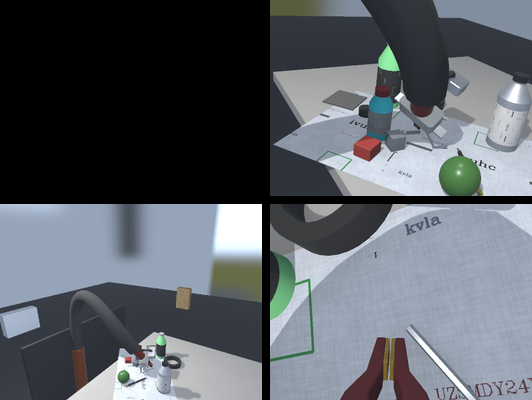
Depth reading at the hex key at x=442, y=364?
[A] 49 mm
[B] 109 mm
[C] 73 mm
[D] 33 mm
[B] 109 mm
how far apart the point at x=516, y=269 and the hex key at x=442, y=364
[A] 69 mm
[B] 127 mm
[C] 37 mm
[A] 69 mm
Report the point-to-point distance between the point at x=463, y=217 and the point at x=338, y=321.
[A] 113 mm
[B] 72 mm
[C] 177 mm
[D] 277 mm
[A] 113 mm
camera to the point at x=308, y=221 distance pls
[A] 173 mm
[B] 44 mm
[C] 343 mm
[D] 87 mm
[A] 173 mm
